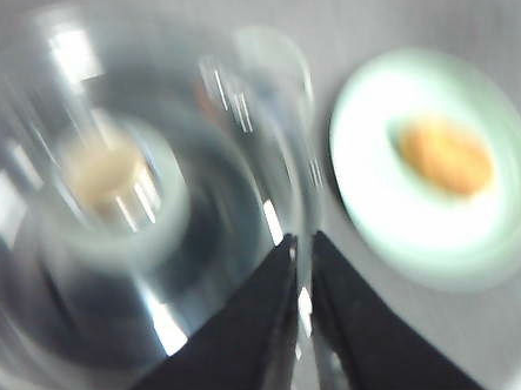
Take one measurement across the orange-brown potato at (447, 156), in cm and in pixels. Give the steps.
Actual size ≈ 9.4 cm
Edges: (402, 128), (491, 183)
Size in pixels = √((491 − 402)² + (183 − 128)²) = 105 px
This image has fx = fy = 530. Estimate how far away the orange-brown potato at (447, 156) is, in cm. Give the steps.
Distance = focal length × actual size ÷ size in pixels = 530 × 9.4 ÷ 105 = 47.4 cm
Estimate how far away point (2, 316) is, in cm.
33.6
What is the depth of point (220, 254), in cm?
42.1
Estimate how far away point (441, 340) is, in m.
0.463
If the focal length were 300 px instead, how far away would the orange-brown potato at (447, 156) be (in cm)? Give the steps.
Distance = focal length × actual size ÷ size in pixels = 300 × 9.4 ÷ 105 = 26.9 cm
